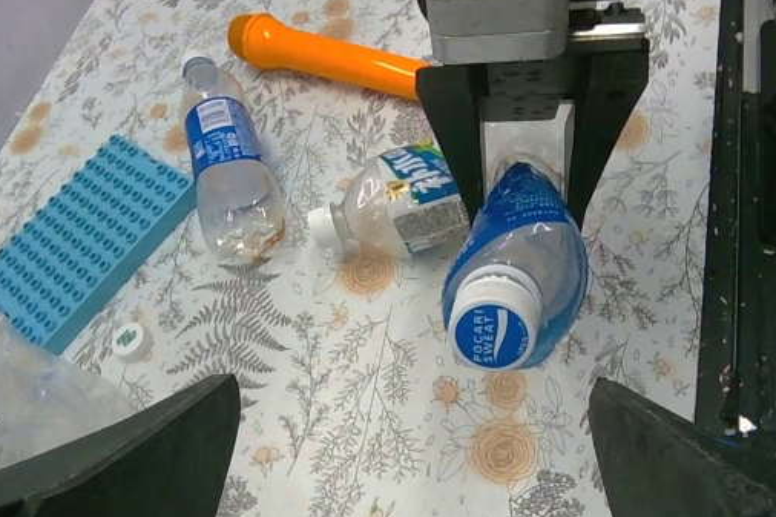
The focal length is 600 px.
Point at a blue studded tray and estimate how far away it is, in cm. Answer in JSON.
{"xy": [55, 275], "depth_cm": 50.7}
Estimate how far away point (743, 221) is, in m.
0.403
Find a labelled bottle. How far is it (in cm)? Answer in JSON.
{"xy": [240, 200], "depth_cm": 45.1}
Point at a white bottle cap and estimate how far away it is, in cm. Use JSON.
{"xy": [496, 318], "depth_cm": 19.8}
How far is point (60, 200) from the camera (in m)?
0.551
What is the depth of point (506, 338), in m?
0.199
